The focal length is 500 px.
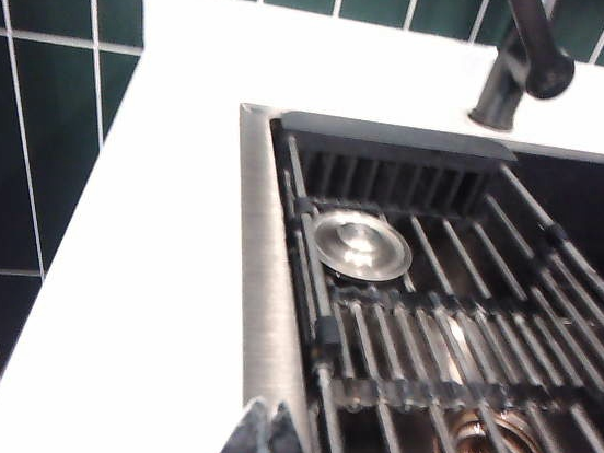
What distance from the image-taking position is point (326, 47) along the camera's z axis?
0.513 metres

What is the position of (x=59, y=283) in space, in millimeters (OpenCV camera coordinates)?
(-105, 25, 221)

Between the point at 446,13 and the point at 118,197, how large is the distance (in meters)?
0.402

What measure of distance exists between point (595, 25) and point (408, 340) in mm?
451

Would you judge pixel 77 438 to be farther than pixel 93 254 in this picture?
No

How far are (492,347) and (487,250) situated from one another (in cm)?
12.2

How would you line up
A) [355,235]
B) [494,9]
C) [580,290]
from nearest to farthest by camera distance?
1. [580,290]
2. [355,235]
3. [494,9]

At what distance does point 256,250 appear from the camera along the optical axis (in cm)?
26.4

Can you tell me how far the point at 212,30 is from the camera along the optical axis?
0.492 metres

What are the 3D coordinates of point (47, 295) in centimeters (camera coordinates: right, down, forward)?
(-10.7, 2.9, 21.5)

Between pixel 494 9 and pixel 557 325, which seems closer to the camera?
pixel 557 325

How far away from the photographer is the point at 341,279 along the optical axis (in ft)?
1.205

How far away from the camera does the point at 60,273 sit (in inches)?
8.94

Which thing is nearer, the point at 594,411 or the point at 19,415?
the point at 19,415

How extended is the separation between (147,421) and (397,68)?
0.456m

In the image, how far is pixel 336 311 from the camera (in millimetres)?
336

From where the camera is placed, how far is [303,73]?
52.4cm

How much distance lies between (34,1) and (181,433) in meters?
0.459

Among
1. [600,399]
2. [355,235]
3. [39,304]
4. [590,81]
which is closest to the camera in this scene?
[39,304]

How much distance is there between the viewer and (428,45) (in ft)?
1.710

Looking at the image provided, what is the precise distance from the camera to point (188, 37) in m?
0.491

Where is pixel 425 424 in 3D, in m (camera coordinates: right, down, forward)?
(0.071, 0.114, 0.286)

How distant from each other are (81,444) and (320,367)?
10.5 centimetres
